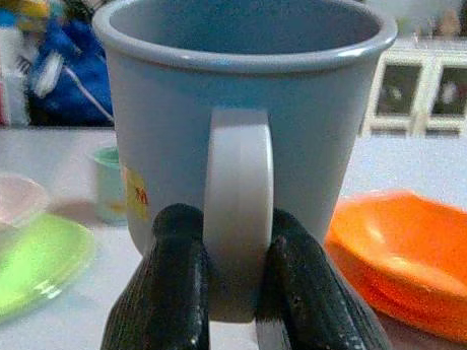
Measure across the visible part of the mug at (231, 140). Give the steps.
Physical size ≈ 6.7 cm
Edge pixels: (112, 99), (342, 180)
Apparent size = √((342 - 112)² + (180 - 99)²) = 244 px
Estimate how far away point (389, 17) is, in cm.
10.8
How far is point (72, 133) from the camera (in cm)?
82.8
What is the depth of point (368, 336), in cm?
6.0
